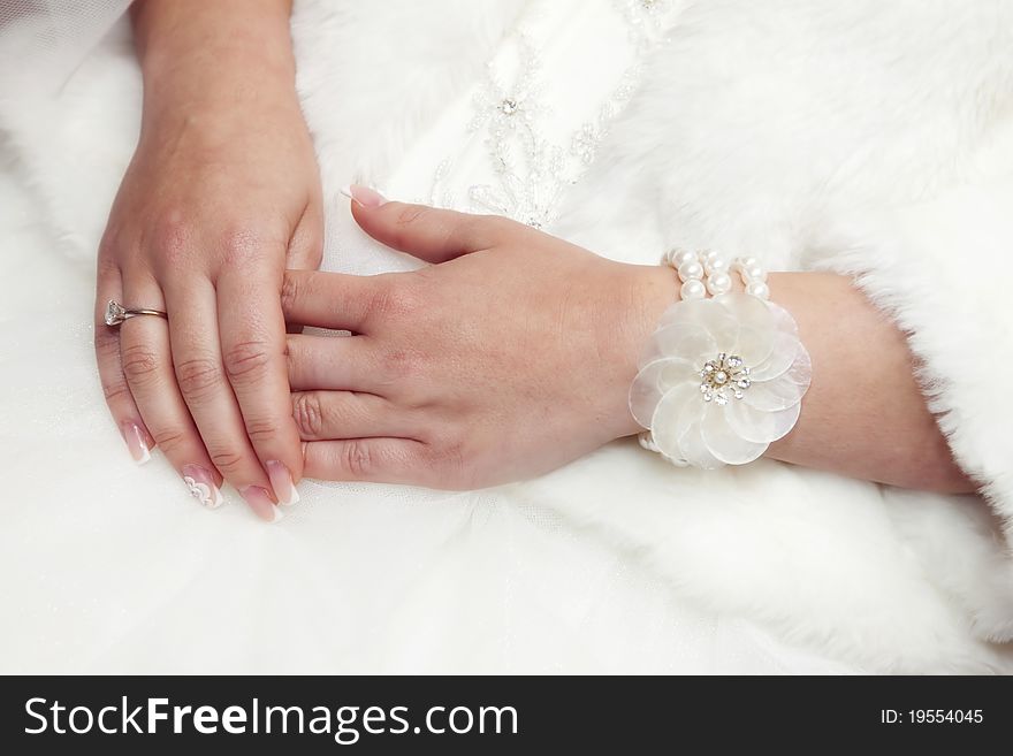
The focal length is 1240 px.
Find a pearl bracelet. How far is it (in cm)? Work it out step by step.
Position in the image: (720, 367)
Edges: (706, 468), (736, 259)
Apparent size = sqrt((736 - 706)^2 + (468 - 259)^2) = 211 px
Real size: about 7.2 cm
Distance from the camera = focal length * real size / apparent size = 1240 * 7.2 / 211 = 42.3 cm
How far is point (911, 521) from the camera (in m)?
0.439
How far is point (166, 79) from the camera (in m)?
0.488
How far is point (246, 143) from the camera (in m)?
0.463
